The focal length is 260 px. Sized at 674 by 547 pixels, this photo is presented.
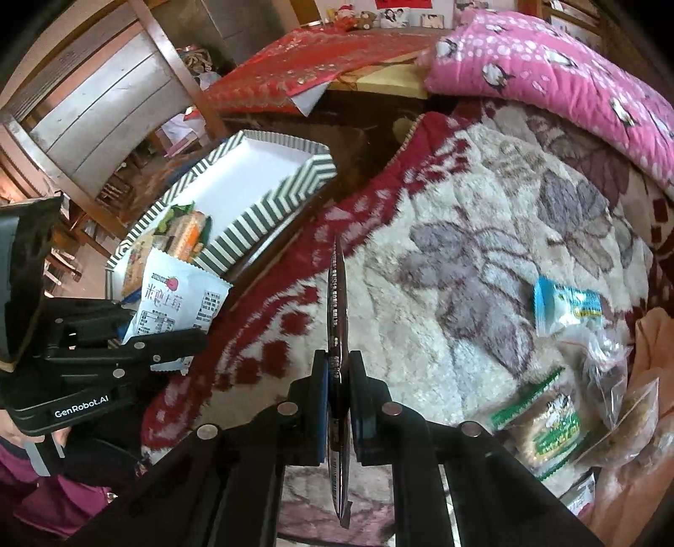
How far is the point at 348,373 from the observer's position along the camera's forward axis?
0.10 m

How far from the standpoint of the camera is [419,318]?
0.18m

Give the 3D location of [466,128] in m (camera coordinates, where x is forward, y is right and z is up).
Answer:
(0.245, 0.167, 0.203)

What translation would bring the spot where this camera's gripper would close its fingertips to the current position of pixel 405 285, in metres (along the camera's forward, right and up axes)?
(0.058, 0.053, 0.040)

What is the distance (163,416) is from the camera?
0.698 ft

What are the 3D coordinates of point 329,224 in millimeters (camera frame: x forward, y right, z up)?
(250, -4, 66)

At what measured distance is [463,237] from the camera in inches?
7.97

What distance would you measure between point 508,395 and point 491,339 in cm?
4.4

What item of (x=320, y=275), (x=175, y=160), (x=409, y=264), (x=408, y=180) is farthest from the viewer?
(x=175, y=160)

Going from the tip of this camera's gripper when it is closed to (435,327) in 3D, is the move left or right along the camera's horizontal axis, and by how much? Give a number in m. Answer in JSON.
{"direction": "right", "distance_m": 0.071}

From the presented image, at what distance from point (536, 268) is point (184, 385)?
35.4 centimetres

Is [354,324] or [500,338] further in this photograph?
[354,324]

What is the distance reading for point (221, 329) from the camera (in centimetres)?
24.4

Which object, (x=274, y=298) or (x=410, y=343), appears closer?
(x=410, y=343)

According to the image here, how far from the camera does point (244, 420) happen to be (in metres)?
0.18

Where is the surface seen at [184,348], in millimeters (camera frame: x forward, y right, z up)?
(139, -93, -36)

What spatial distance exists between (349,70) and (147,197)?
2.724 feet

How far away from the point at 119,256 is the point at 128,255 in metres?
0.03

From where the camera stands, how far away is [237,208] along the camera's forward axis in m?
0.29

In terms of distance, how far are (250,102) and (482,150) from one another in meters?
0.82

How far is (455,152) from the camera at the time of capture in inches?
10.08

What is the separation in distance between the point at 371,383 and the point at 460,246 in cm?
15.5

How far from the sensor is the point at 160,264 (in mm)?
126

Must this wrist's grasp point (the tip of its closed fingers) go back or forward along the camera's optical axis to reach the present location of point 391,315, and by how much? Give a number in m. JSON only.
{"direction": "forward", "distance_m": 0.057}

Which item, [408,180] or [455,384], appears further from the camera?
[408,180]

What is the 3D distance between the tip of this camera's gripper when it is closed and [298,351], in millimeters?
77

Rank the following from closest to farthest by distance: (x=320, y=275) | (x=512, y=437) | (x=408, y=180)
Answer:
(x=512, y=437) → (x=320, y=275) → (x=408, y=180)
